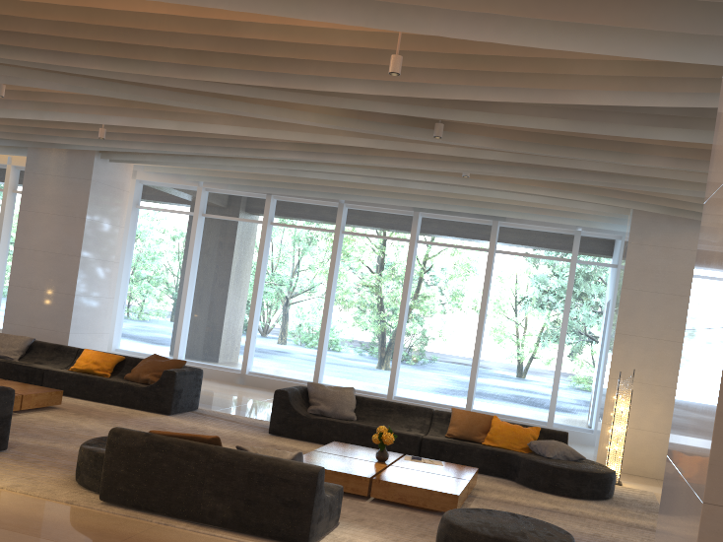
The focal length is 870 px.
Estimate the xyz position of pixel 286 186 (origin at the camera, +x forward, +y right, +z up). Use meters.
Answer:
(15.38, -1.32, 1.47)

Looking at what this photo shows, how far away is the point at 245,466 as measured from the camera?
6.18 meters

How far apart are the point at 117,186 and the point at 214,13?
8.50 m

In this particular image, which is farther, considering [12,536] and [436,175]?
[436,175]

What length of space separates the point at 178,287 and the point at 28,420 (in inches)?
287

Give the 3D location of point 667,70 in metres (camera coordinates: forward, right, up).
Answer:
(6.25, 2.16, 1.41)

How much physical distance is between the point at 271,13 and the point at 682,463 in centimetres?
365

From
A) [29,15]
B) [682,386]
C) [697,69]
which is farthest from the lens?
[29,15]

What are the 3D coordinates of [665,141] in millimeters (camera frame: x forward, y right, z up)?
(8343, 2869, 1220)

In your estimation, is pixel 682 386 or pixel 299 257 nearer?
pixel 682 386

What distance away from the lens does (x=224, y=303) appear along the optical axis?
53.4 feet

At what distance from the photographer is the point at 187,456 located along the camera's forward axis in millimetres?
6285

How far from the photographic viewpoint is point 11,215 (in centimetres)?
1749

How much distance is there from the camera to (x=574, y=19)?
5.19m

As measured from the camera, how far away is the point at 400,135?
8.95 meters

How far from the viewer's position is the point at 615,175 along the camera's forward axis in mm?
9769

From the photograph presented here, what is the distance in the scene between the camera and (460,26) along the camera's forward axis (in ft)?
18.2

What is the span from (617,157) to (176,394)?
6.08m

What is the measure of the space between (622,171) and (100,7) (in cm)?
534

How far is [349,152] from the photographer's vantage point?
10.9 meters

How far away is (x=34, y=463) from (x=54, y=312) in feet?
23.3

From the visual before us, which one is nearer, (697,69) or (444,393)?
(697,69)

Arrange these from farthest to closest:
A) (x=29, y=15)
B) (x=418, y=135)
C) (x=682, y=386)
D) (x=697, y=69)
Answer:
(x=418, y=135), (x=29, y=15), (x=697, y=69), (x=682, y=386)
